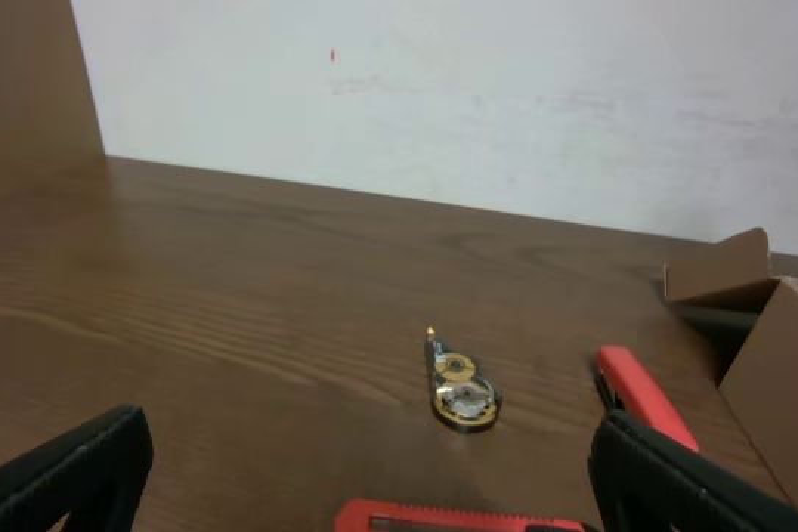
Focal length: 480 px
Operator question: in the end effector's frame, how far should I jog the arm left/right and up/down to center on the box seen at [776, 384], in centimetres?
Right 25.7 cm, down 12.6 cm.
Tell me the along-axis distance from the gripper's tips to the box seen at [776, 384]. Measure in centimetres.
About 16.6 cm.
